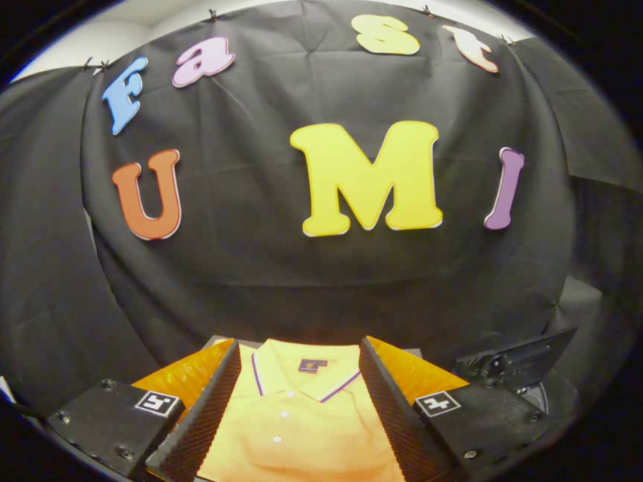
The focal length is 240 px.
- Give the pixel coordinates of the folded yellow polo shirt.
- x=298, y=433
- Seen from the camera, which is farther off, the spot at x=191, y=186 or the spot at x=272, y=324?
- The spot at x=272, y=324.
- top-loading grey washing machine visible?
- Nope.
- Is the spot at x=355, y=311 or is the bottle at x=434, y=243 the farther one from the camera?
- Can't see any bottle.
